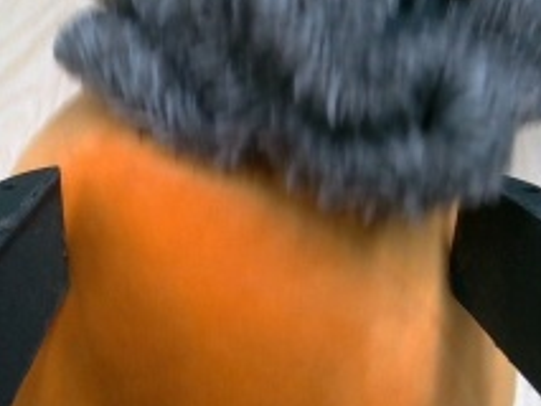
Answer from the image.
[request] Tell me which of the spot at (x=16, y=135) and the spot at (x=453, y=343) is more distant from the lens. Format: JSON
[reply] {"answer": "spot at (x=16, y=135)"}
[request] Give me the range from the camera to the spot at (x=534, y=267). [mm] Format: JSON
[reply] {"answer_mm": 81}
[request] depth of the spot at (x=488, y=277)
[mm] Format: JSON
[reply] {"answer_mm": 91}
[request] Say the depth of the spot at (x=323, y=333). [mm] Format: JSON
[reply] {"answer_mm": 90}
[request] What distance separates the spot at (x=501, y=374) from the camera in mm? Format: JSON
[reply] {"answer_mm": 104}
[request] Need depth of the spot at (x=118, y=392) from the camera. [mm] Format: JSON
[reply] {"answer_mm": 92}
